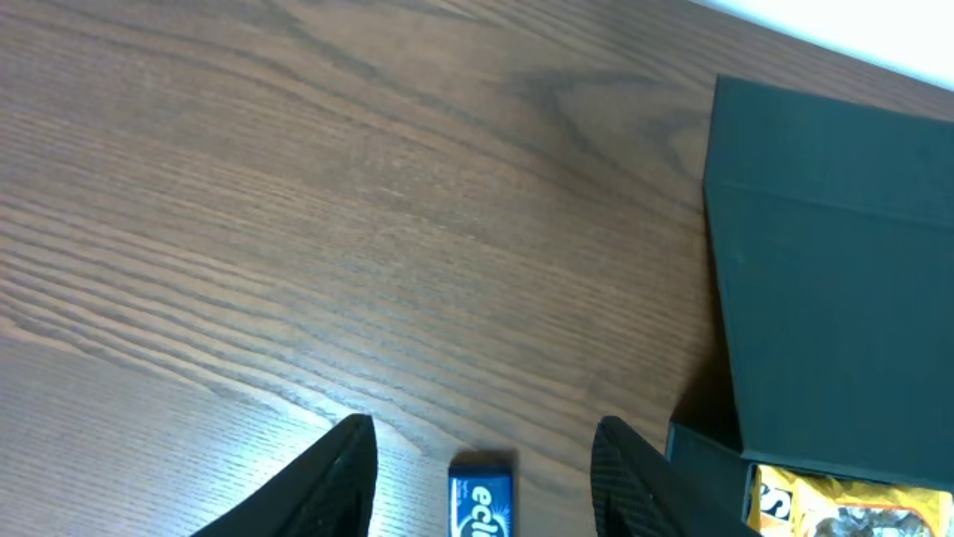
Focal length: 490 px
right of the claw: the yellow packet?
Answer: Yes
How far does the camera sit from the yellow packet? Give it in metres. Answer in a sentence.
Answer: The distance from the camera to the yellow packet is 0.263 m.
